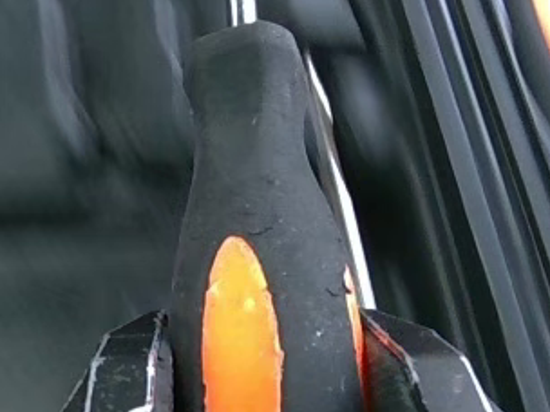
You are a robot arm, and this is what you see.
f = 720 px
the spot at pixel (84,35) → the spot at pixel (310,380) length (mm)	94
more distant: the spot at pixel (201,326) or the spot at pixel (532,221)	spot at pixel (532,221)
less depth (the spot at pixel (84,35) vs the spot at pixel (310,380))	spot at pixel (310,380)
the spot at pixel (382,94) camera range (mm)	136
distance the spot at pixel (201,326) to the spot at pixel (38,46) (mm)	78
